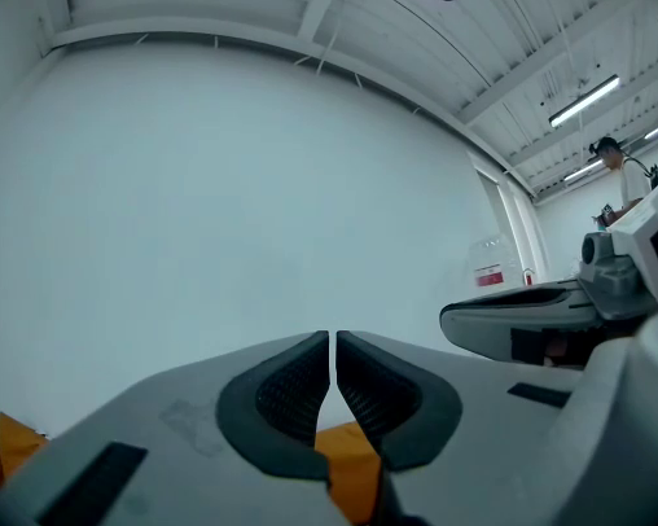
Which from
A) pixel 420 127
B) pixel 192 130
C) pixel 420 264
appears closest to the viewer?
pixel 192 130

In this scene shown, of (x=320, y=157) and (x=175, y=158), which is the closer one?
(x=175, y=158)

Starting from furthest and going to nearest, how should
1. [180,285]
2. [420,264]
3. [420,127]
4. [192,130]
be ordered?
[420,127] → [420,264] → [192,130] → [180,285]

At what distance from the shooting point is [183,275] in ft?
1.72

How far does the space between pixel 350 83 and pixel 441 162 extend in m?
0.97

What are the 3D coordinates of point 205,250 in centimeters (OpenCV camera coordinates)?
(-39.8, -3.1, 56.6)

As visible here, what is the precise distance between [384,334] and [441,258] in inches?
23.35

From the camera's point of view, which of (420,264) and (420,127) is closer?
(420,264)

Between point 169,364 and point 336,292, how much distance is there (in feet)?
1.97

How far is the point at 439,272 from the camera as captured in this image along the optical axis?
3.337 feet

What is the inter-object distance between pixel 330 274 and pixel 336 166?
0.52m

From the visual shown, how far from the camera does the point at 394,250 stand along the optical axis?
0.90 meters

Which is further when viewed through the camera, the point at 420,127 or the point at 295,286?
the point at 420,127

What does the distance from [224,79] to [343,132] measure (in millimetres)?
723

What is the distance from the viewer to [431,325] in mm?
910

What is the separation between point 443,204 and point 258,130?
1.23m

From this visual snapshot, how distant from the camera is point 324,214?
781mm

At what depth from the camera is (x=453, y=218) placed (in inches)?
48.21

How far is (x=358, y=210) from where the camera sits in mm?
859

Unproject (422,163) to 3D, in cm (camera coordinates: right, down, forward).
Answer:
(68.3, -69.7, 121.3)

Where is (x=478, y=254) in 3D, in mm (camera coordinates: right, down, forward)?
(838, -26, 947)

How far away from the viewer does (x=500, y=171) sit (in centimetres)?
237.4

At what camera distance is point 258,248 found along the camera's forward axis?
0.64 metres
